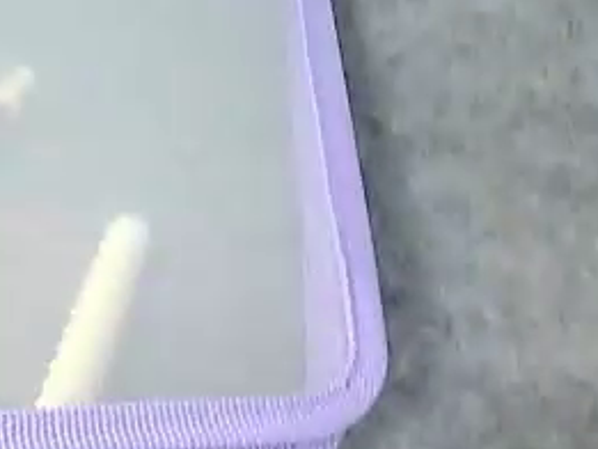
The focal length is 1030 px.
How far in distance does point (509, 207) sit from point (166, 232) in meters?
0.090

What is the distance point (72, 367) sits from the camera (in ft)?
0.809

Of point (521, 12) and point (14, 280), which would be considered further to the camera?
point (521, 12)

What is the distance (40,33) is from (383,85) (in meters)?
0.100

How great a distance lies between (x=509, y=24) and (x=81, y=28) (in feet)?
0.406

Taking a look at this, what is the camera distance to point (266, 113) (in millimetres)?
290

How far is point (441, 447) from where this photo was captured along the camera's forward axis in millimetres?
234

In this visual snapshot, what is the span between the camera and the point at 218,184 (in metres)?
0.277

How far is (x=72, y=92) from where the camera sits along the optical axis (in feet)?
0.972

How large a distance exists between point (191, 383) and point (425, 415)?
2.20 inches

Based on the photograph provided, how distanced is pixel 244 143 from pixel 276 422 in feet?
0.346

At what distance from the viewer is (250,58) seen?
0.302m

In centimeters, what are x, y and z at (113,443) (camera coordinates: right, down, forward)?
(-3.5, 4.1, 19.3)

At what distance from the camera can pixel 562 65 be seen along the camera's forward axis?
296 mm

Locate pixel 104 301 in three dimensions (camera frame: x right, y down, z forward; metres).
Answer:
(-0.048, 0.019, 0.258)

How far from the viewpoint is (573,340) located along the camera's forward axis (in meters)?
0.248

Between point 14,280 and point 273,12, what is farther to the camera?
point 273,12

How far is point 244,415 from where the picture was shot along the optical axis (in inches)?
7.80

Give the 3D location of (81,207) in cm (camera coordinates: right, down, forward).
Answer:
(-5.6, -0.4, 27.4)

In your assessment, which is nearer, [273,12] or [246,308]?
[246,308]

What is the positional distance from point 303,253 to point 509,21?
103 millimetres
